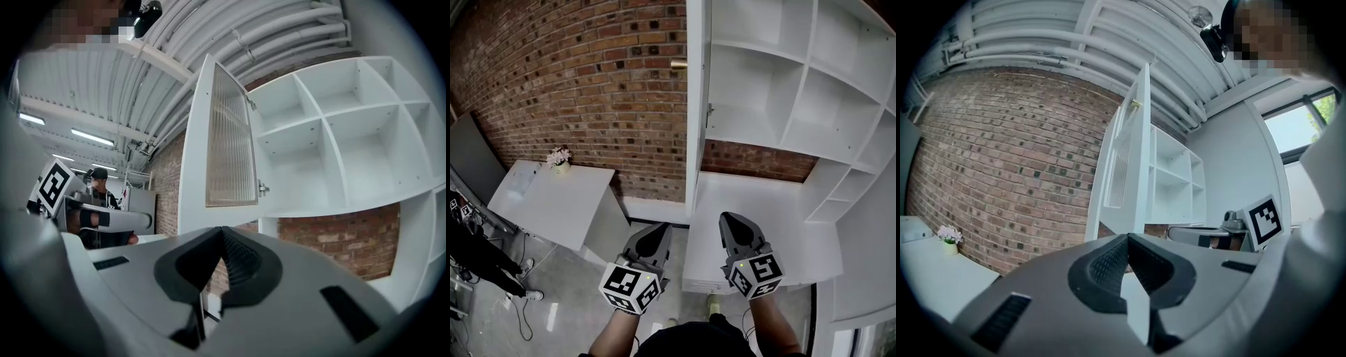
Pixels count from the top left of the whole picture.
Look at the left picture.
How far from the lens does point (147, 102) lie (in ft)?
4.492

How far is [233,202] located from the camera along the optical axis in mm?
233

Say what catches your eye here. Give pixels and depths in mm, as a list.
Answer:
- hinge (262, 187): 361 mm

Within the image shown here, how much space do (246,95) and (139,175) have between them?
283.8 centimetres

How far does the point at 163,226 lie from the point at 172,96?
2.115 meters

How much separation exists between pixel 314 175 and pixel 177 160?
1629 mm

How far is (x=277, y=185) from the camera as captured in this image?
1.714ft

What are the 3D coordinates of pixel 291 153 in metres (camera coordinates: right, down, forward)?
(0.363, -0.127, 0.499)

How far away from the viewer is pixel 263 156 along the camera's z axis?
1.478ft

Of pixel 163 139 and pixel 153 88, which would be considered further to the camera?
pixel 163 139

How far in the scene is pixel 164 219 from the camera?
1.509 m

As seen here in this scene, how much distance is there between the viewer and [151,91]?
119.4 cm

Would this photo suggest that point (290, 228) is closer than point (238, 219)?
No

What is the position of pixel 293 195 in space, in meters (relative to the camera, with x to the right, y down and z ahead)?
(0.351, 0.091, 0.467)

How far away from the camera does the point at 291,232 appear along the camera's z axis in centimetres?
49.8

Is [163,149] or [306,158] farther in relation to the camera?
[163,149]

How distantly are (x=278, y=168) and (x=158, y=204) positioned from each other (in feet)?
6.790

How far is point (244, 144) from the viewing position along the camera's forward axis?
32.4cm
